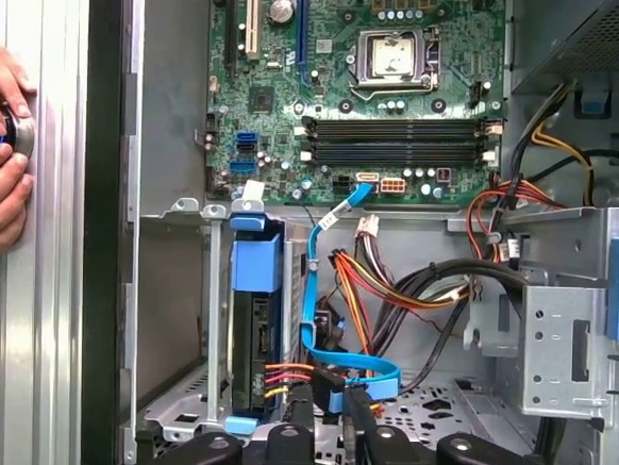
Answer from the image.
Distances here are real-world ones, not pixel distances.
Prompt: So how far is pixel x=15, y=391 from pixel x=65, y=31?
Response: 36.0 centimeters

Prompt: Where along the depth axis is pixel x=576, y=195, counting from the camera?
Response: 34.3 centimeters

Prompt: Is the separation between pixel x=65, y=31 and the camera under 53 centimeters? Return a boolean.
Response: True

